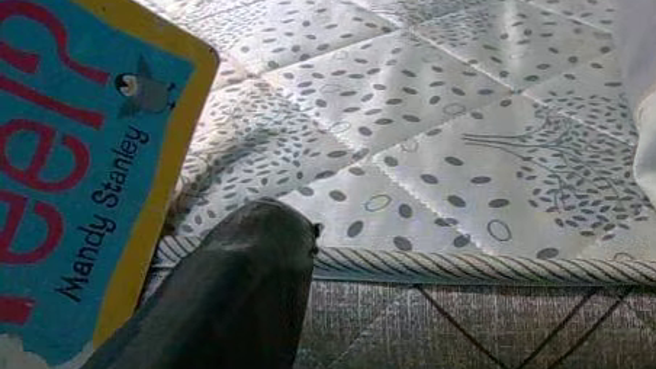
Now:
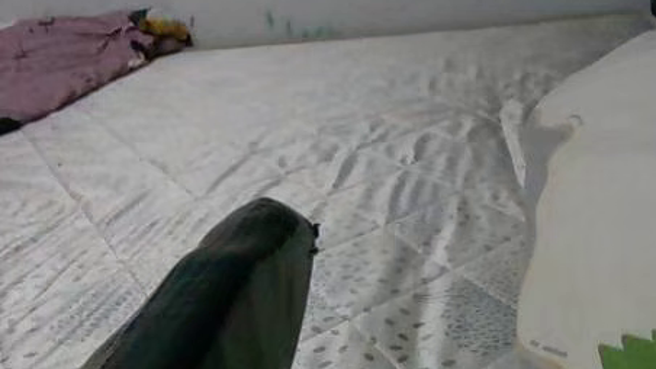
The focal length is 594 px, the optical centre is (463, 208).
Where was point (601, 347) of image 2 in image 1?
out of view
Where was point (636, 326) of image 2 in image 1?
out of view
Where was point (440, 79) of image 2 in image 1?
out of view
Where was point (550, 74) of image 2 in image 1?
out of view
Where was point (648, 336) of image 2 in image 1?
out of view
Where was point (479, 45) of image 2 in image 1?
out of view
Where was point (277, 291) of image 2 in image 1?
on the gripper
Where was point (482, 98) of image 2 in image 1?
out of view
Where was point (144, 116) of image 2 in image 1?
out of view
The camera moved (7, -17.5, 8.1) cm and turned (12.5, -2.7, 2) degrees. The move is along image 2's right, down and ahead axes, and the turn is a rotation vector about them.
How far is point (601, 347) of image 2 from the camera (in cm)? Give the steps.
In image 1: out of view, so can't triangulate
Depth ≈ 22.1 cm
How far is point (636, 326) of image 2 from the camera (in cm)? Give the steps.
In image 1: out of view, so can't triangulate
Depth ≈ 21.2 cm
